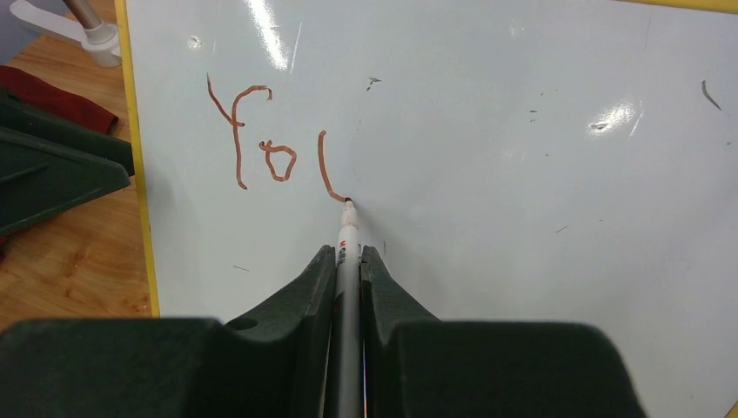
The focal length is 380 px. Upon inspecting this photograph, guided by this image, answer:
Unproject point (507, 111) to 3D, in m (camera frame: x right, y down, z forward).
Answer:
(0.062, -0.042, 0.164)

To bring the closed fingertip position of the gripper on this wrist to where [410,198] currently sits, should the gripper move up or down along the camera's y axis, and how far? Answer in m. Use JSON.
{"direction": "up", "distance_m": 0.024}

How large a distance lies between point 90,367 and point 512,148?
16.9cm

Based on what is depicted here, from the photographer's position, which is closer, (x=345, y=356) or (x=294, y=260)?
(x=345, y=356)

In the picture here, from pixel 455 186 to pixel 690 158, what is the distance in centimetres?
9.7

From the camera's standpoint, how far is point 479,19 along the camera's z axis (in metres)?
0.15

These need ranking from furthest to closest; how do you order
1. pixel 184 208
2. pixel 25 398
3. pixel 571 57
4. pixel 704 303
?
pixel 184 208
pixel 704 303
pixel 571 57
pixel 25 398

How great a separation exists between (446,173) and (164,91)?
0.15m

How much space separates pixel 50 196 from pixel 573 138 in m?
0.25

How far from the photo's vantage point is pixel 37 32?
552 millimetres

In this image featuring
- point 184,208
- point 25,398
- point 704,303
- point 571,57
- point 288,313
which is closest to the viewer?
point 25,398

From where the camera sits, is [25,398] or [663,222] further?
[663,222]

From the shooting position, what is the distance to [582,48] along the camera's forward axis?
15.0 cm

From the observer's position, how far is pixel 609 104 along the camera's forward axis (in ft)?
0.51

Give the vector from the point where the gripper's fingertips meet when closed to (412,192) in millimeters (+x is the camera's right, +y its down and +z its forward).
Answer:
(29, -27, 38)

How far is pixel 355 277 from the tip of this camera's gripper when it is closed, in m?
0.03

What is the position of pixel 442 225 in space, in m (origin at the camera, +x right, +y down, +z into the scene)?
(0.039, 0.010, 0.190)

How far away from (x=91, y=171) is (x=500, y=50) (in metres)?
0.21

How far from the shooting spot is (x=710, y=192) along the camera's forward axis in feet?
0.52

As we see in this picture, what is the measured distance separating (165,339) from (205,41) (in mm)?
187

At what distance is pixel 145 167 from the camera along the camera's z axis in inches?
8.64

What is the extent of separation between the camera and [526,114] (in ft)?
0.54

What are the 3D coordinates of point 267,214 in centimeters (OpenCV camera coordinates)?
(-5.6, 0.4, 21.1)

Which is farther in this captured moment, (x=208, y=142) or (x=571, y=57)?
(x=208, y=142)

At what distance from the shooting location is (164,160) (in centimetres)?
21.4

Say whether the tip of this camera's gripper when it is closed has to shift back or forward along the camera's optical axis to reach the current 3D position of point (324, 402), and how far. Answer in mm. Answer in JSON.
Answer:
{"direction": "back", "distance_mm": 54}

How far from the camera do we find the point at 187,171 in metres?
0.21
